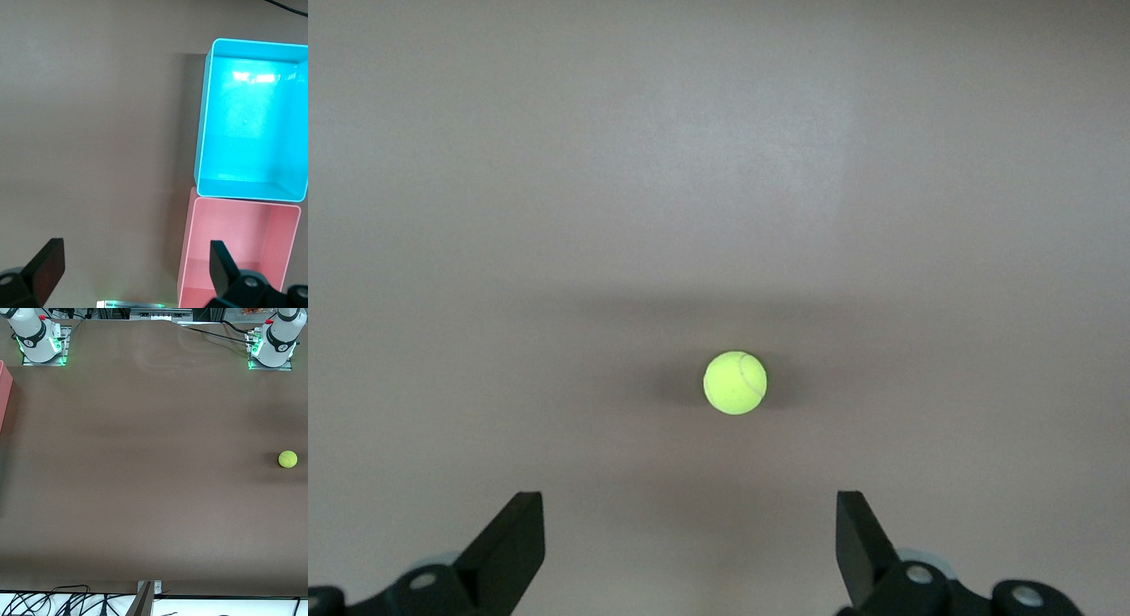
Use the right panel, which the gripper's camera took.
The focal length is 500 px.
Would a ruler show the ball at <735, 383> as wider than 4 cm? (yes/no) Yes
For this image, determine the depth of the ball at <735, 383>. I need it in centimetres. 47.1 cm
